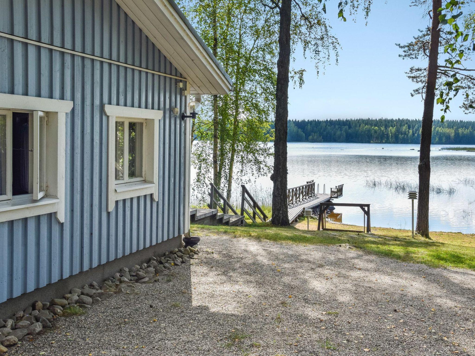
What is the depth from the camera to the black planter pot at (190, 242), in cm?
753.1
